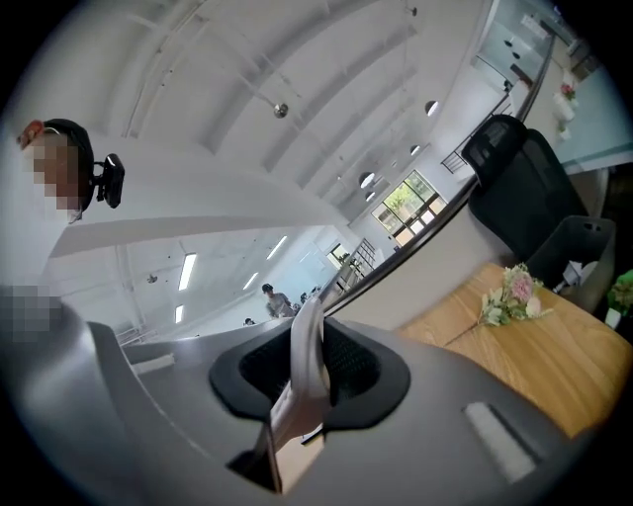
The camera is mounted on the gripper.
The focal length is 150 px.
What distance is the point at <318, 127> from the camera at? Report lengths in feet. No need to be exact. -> 10
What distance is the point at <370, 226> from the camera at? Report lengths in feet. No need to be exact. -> 23
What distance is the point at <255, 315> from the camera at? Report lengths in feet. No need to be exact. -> 21
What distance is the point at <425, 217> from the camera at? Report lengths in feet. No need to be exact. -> 21
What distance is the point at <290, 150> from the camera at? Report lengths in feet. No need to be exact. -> 10
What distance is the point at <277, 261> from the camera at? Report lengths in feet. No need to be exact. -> 21
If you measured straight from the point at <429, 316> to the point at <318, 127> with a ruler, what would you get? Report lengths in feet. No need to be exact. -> 13
